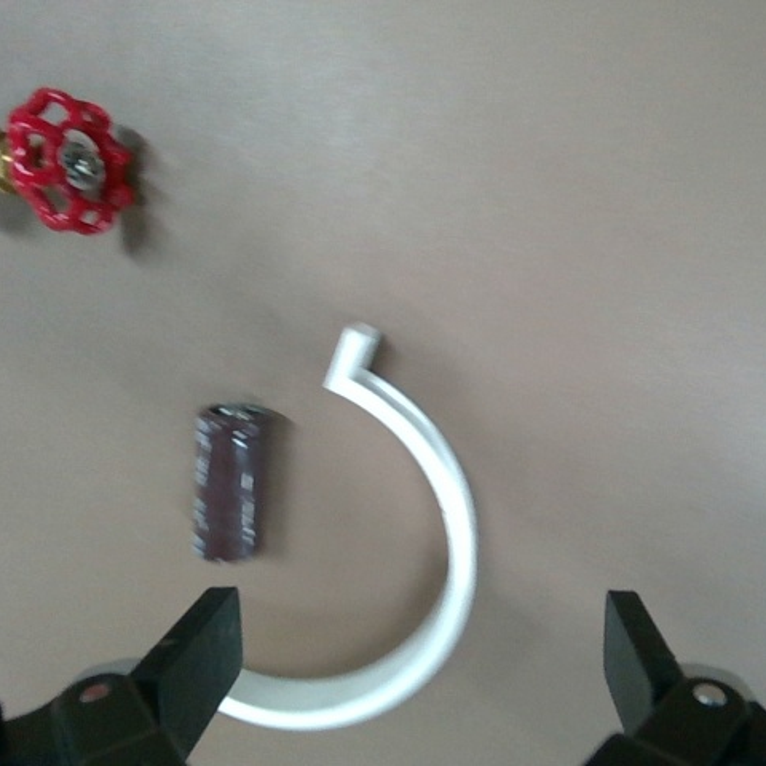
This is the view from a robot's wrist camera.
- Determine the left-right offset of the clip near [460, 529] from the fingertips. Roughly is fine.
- 10 millimeters to the right
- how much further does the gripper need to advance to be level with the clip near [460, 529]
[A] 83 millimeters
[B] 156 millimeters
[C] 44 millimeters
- A
